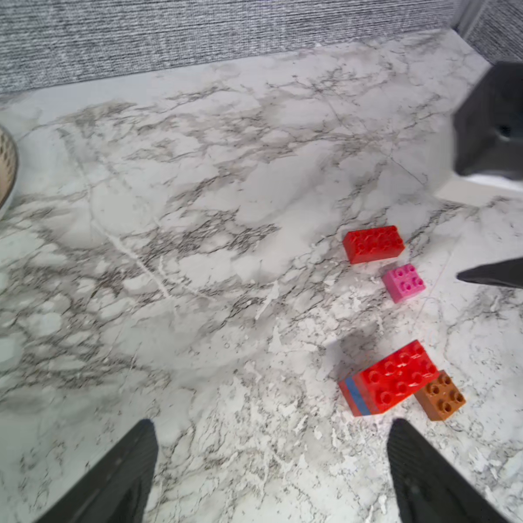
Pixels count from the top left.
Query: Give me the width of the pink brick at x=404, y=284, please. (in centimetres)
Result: 3.6
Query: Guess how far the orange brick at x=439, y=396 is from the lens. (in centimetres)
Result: 26.5
